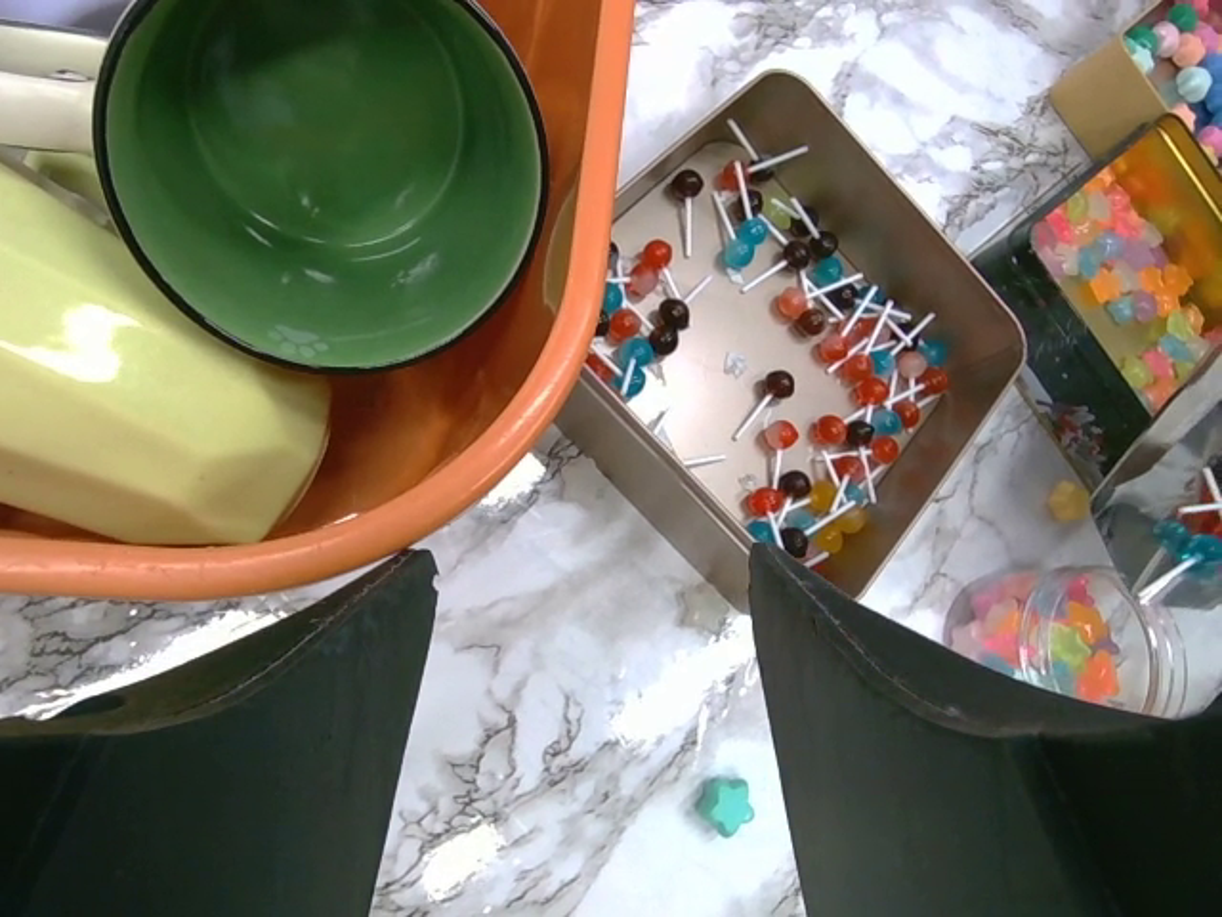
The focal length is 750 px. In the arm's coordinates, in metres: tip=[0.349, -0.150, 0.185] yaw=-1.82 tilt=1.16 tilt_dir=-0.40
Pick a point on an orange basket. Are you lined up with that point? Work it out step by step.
Orange basket: at (426, 438)
Spot straight below the gripper: (471, 614)
Gap right in the picture ≈ -0.024 m
Gap up in the picture ≈ 0.064 m
Picture right, in the arm's axes = (cos(yaw), sin(yaw)) = (cos(-1.82), sin(-1.82)) = (-0.247, -0.969)
Picture up, in the arm's axes = (-sin(yaw), cos(yaw)) = (0.969, -0.247)
Move = gap right * picture right + gap up * picture up = -0.024 * (-0.247, -0.969) + 0.064 * (0.969, -0.247) = (0.068, 0.007) m
Target = tip + move = (0.349, -0.150) + (0.068, 0.007) = (0.417, -0.143) m
Distance to move = sqrt(0.068^2 + 0.007^2) = 0.068 m
Lined up (within 0.02 m)? 0.068 >= 0.02, so no
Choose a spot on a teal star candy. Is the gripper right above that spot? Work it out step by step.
Teal star candy: at (722, 807)
Spot straight below the gripper: (471, 614)
Gap right in the picture ≈ 0.104 m
Gap up in the picture ≈ -0.078 m
Picture right, in the arm's axes = (cos(yaw), sin(yaw)) = (cos(-1.82), sin(-1.82)) = (-0.247, -0.969)
Picture up, in the arm's axes = (-sin(yaw), cos(yaw)) = (0.969, -0.247)
Move = gap right * picture right + gap up * picture up = 0.104 * (-0.247, -0.969) + (-0.078) * (0.969, -0.247) = (-0.101, -0.082) m
Target = tip + move = (0.349, -0.150) + (-0.101, -0.082) = (0.248, -0.232) m
Distance to move = sqrt((-0.101)^2 + (-0.082)^2) = 0.130 m
Lined up (within 0.02 m)? 0.130 >= 0.02, so no
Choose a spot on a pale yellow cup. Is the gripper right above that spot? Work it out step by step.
Pale yellow cup: at (146, 434)
Spot straight below the gripper: (471, 614)
Gap right in the picture ≈ -0.097 m
Gap up in the picture ≈ 0.035 m
Picture right, in the arm's axes = (cos(yaw), sin(yaw)) = (cos(-1.82), sin(-1.82)) = (-0.247, -0.969)
Picture up, in the arm's axes = (-sin(yaw), cos(yaw)) = (0.969, -0.247)
Move = gap right * picture right + gap up * picture up = -0.097 * (-0.247, -0.969) + 0.035 * (0.969, -0.247) = (0.058, 0.085) m
Target = tip + move = (0.349, -0.150) + (0.058, 0.085) = (0.407, -0.065) m
Distance to move = sqrt(0.058^2 + 0.085^2) = 0.103 m
Lined up (within 0.02 m)? 0.103 >= 0.02, so no
